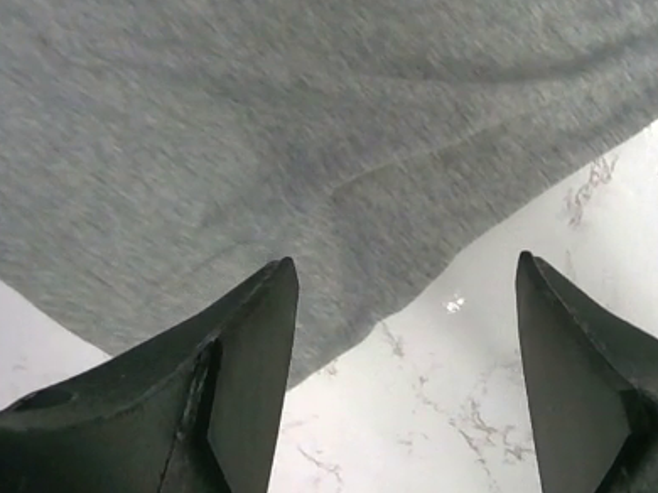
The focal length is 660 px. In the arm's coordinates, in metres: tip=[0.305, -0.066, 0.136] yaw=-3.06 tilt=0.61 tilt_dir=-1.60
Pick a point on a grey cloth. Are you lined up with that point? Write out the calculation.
Grey cloth: pixel (194, 32)
Spot straight below the gripper: (383, 151)
Error right in the picture ≈ -0.070 m
Error up in the picture ≈ 0.048 m
Picture right, in the arm's axes = (cos(yaw), sin(yaw)) = (cos(-3.06), sin(-3.06)) = (-0.997, -0.082)
Picture up, in the arm's axes = (-sin(yaw), cos(yaw)) = (0.082, -0.997)
Move = error right · picture right + error up · picture up = -0.070 · (-0.997, -0.082) + 0.048 · (0.082, -0.997) = (0.074, -0.042) m
New position = tip + move = (0.305, -0.066) + (0.074, -0.042) = (0.379, -0.108) m
Distance to move = √(0.074² + (-0.042)²) = 0.085 m
Lined up (within 0.02 m)? 0.085 ≥ 0.02, so no
